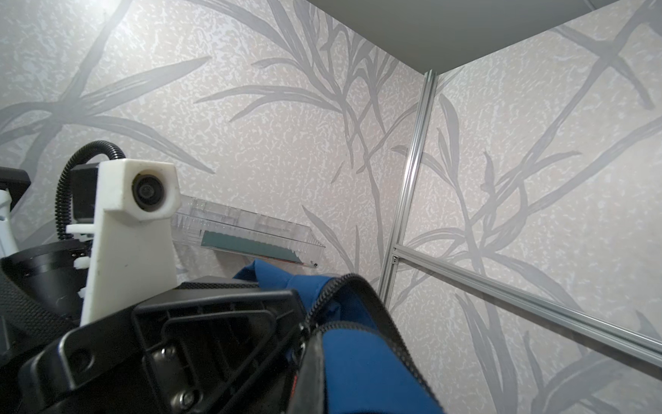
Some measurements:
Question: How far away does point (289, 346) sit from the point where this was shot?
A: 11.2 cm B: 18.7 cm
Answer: A: 11.2 cm

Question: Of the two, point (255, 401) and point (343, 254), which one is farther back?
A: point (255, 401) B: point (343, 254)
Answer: B: point (343, 254)

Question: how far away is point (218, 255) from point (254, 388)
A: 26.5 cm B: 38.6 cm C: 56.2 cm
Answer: C: 56.2 cm

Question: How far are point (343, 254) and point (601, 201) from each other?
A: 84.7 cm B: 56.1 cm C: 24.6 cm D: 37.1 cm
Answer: B: 56.1 cm

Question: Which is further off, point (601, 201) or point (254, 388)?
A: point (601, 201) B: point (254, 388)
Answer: A: point (601, 201)

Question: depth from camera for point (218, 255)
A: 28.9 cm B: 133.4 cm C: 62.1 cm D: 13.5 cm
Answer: C: 62.1 cm

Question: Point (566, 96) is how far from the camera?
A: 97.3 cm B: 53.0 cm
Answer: B: 53.0 cm

